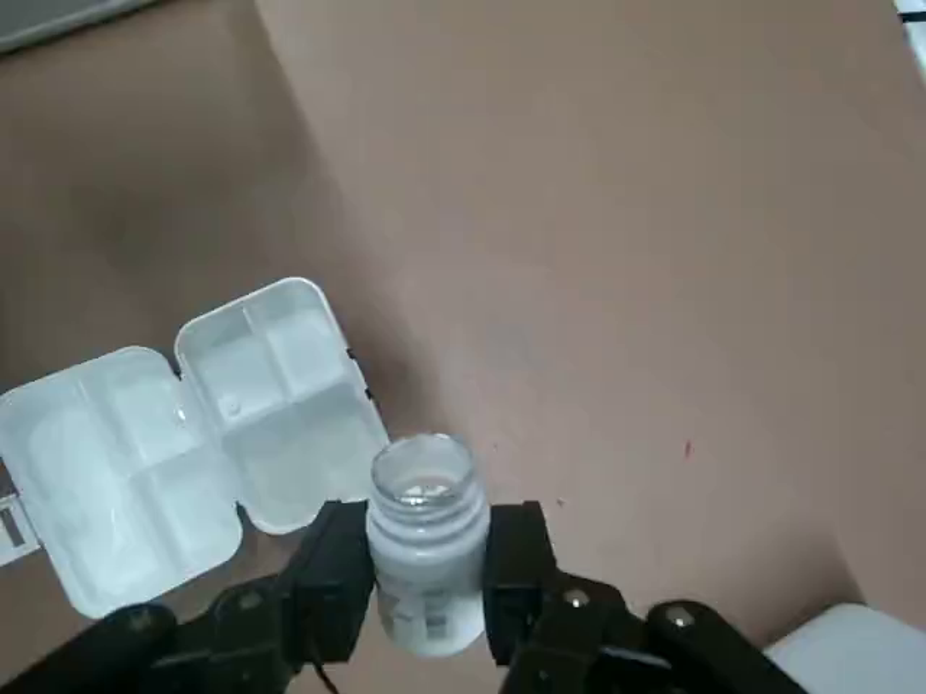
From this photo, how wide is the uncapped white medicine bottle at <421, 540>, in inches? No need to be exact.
1in

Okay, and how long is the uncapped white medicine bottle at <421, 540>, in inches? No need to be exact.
2in

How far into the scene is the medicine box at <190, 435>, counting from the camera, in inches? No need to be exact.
10in

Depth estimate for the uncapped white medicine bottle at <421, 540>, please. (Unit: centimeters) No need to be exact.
12cm

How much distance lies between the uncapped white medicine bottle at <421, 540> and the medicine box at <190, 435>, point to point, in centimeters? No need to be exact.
19cm

